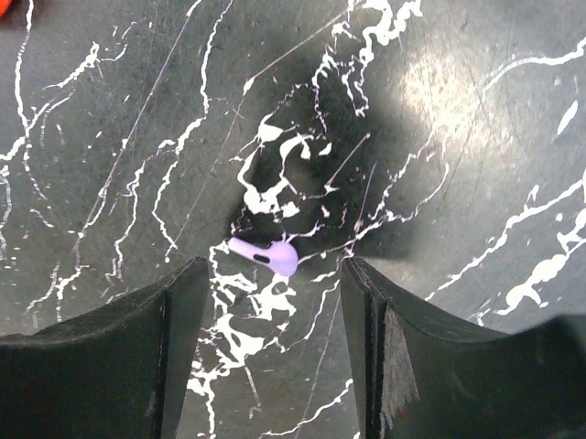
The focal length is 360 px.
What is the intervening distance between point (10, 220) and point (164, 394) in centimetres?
15.7

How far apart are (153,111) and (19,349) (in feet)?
0.418

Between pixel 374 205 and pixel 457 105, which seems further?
pixel 374 205

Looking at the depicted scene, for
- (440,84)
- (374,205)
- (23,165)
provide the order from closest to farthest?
(440,84)
(374,205)
(23,165)

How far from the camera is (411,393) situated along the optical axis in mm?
69

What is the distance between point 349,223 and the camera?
15.5 cm

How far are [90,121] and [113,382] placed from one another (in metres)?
0.131

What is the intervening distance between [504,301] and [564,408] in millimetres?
137

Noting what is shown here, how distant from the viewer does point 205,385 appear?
211mm

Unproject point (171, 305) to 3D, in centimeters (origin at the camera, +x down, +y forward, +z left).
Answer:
(2.3, 9.9, 3.4)

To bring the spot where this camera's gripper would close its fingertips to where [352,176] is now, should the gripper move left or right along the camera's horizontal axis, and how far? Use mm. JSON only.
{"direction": "right", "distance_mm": 32}

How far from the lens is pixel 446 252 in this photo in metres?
0.153

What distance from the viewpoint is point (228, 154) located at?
15.3cm

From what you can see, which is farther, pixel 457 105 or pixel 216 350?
pixel 216 350

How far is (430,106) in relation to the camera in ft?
0.432

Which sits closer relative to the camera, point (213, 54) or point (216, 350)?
point (213, 54)

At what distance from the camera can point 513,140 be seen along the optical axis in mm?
131

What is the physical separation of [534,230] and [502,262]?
0.058 ft

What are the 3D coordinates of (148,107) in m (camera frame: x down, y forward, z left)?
(-0.049, 0.151, 0.061)

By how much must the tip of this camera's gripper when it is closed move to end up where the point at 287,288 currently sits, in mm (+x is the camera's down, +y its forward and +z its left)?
(15, 25, -5)

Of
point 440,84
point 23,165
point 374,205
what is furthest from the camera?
point 23,165

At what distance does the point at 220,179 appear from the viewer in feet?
0.518

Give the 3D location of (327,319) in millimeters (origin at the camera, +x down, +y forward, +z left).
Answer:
(48, 177, -17)

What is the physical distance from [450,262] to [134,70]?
15.4cm

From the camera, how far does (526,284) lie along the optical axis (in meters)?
0.152

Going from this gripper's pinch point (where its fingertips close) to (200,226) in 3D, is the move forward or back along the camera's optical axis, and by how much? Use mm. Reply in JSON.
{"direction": "forward", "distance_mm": 20}

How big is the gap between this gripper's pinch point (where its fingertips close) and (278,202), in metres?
0.027
